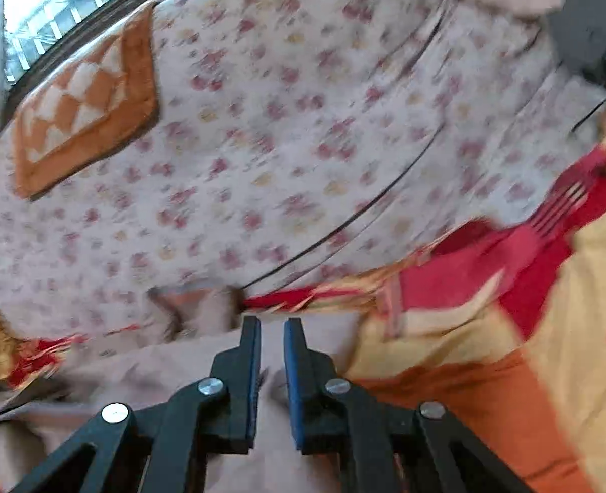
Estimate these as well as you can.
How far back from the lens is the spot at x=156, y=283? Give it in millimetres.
430 millimetres.
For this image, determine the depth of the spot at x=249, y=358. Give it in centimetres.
It's roughly 9.2 centimetres from the lens.
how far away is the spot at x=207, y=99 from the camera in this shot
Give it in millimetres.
It's roughly 409 millimetres from the lens.
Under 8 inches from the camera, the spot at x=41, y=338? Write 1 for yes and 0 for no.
0
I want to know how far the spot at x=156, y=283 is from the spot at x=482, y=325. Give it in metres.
The distance is about 0.436 metres.
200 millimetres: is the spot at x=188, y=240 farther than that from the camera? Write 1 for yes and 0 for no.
1
